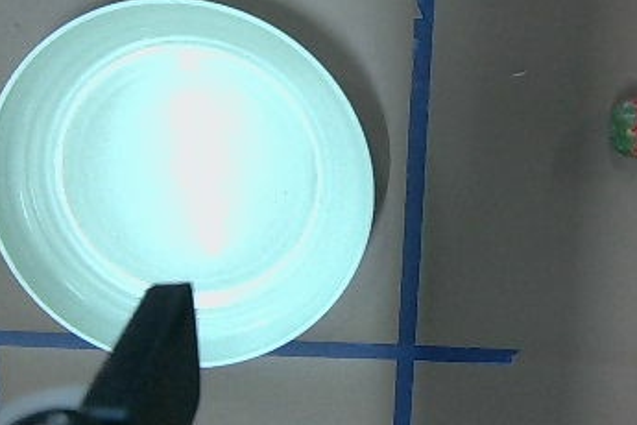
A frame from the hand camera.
In the photo, do the fingertips sit to the right or to the left of the plate at (174, 141)? Answer: right
Does a forward translation of 600 mm carry the gripper's fingertips past the point level with the plate at (174, 141)? Answer: yes
